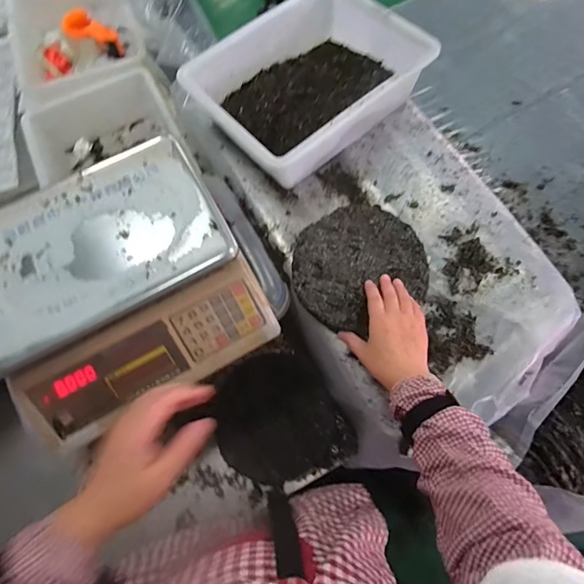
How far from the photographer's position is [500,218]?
2.196 feet

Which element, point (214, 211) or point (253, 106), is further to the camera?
point (253, 106)

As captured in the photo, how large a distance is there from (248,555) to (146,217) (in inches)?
16.34

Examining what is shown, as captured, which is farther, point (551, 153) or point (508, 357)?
point (551, 153)

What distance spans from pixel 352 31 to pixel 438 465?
74.4 centimetres

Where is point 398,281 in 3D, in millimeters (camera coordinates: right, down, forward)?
(158, -17, 623)

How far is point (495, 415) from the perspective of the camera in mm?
561

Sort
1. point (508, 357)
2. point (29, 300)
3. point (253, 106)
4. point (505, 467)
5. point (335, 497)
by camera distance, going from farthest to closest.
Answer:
point (253, 106), point (335, 497), point (508, 357), point (29, 300), point (505, 467)

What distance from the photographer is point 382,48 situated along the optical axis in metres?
0.737

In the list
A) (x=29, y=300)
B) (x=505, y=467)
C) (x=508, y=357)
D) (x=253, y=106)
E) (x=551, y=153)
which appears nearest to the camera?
(x=505, y=467)

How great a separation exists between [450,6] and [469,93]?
0.908 ft

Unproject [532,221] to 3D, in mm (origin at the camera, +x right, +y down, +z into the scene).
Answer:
(442, -130, 757)

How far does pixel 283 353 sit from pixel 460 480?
16.02 inches

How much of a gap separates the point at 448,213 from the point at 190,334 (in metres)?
0.439

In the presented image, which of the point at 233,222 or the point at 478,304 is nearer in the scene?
the point at 478,304

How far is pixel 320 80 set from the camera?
751 millimetres

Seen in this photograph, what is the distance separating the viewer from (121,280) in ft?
1.756

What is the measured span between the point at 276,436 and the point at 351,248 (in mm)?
337

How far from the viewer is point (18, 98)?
3.267 feet

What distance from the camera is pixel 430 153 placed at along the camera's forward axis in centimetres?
71.3

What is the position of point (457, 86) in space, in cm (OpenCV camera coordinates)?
(35.2, -43.7, 85.8)

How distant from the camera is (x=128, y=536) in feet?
2.239

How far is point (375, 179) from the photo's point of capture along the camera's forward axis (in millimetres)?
701
